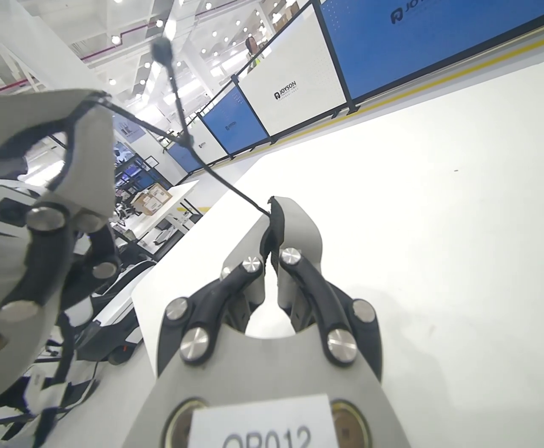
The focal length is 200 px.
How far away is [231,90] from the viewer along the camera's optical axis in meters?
2.734

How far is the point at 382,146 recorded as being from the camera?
1.058 ft

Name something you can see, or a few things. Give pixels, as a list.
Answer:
- zip tie (203, 164)

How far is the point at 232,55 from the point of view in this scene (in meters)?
5.300

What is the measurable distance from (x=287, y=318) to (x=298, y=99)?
2.655 meters

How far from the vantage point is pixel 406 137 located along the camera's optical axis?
0.996 feet

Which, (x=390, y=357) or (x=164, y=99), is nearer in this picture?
(x=390, y=357)

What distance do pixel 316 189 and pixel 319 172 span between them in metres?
0.054

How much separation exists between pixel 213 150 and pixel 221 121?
0.790 m

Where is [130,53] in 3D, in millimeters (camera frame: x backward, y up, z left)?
(-4837, 4132, 3709)

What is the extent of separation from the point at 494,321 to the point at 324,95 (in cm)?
253.3

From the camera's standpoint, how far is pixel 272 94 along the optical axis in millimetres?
2480

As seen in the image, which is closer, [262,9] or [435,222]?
[435,222]

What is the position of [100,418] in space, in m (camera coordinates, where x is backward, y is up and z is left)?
(-1.182, -1.306, 1.120)

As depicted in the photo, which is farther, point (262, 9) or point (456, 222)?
point (262, 9)

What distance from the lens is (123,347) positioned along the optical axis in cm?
139.3

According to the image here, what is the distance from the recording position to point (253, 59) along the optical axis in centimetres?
228.5

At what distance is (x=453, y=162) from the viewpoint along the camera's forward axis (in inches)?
8.79
